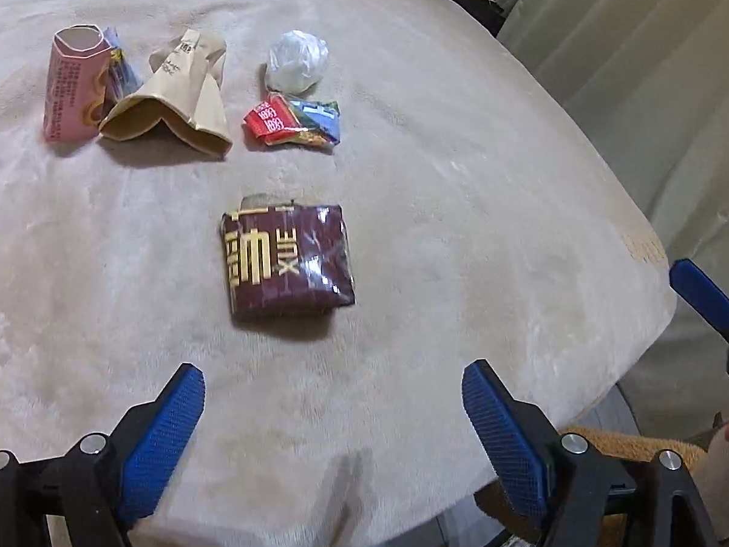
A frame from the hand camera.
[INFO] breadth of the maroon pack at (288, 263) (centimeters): 6
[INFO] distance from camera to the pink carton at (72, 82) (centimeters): 13
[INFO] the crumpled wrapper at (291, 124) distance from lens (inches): 9
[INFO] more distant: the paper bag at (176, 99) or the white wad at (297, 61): white wad
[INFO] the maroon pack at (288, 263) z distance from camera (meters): 0.16
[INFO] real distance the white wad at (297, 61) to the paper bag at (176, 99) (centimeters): 11
